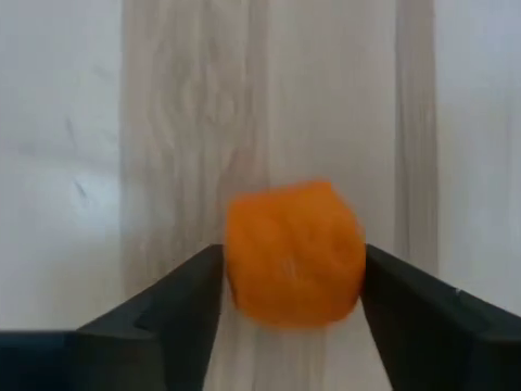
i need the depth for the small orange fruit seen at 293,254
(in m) Roughly 0.091 m
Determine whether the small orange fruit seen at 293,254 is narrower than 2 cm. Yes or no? No
